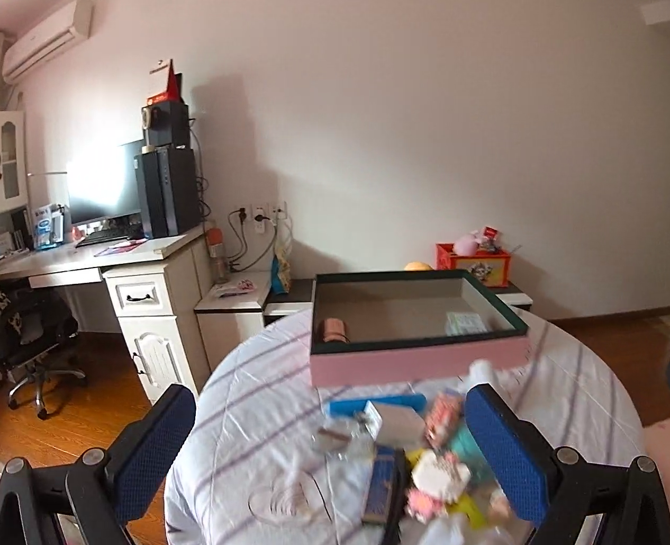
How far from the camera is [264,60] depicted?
1300mm

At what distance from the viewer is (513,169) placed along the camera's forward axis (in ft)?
4.797

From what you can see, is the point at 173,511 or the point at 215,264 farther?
the point at 215,264

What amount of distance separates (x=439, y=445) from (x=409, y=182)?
4.573 feet

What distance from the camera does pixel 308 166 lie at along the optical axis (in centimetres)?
146.5

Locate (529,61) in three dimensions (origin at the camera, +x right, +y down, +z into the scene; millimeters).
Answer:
(1064, -1174, 1268)

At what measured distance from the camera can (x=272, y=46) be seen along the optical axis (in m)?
1.278

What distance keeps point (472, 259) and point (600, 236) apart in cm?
109.4

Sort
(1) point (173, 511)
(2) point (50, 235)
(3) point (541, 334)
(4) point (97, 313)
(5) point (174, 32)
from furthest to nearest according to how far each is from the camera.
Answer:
(4) point (97, 313), (2) point (50, 235), (5) point (174, 32), (3) point (541, 334), (1) point (173, 511)

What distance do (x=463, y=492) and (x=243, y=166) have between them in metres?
1.524

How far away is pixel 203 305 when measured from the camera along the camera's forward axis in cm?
128.6

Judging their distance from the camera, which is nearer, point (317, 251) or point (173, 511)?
point (173, 511)

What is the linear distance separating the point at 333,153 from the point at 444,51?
79.4 centimetres

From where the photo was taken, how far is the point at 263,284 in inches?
56.02

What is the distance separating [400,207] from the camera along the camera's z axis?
1.526m

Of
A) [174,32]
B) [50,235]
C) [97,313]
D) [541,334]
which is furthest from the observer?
[97,313]

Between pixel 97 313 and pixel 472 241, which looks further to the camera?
pixel 97 313

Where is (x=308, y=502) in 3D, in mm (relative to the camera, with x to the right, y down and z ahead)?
(-21, 185, 215)

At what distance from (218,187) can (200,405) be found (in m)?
1.345

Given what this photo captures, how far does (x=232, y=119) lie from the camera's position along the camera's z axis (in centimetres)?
138.5

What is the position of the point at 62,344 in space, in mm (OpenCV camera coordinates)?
(-1425, 351, 1230)

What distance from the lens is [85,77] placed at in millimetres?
1243

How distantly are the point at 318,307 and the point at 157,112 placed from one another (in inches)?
46.56
